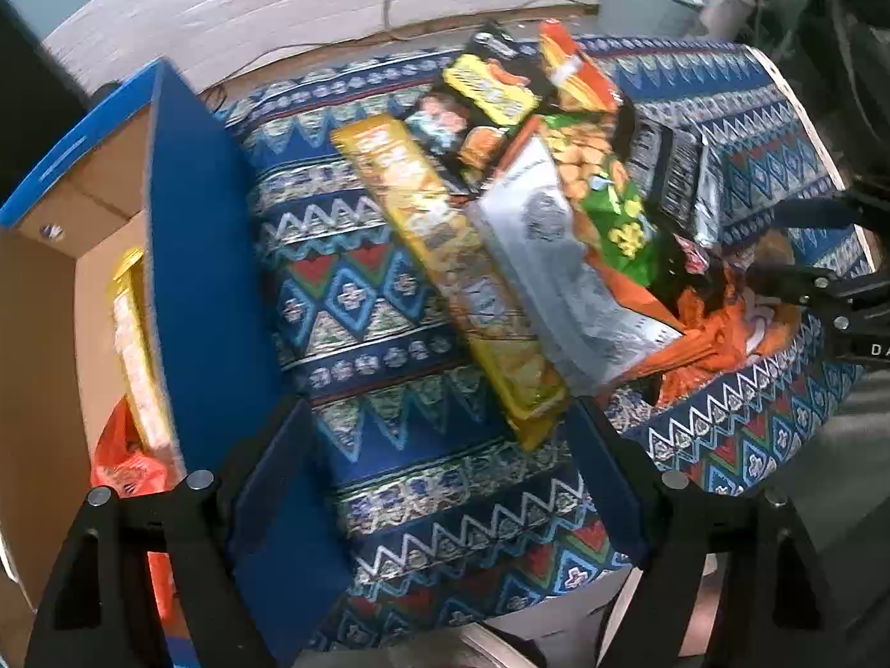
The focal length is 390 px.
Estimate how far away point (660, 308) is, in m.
0.175
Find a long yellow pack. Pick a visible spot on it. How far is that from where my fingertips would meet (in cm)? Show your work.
Where the fingertips would meet: at (435, 396), depth: about 13.1 cm
Long yellow pack: at (383, 153), depth: about 23.0 cm
Forward = object depth - fingertip depth = 23.0 - 13.1 = 9.9 cm
Right of the fingertips: about -3.2 cm
Down from the fingertips: about -12.2 cm
Total distance = sqrt(forward^2 + right^2 + down^2) = sqrt(9.9^2 + (-3.2)^2 + (-12.2)^2) = 16.0 cm
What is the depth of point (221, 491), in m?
0.067
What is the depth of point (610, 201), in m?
0.203
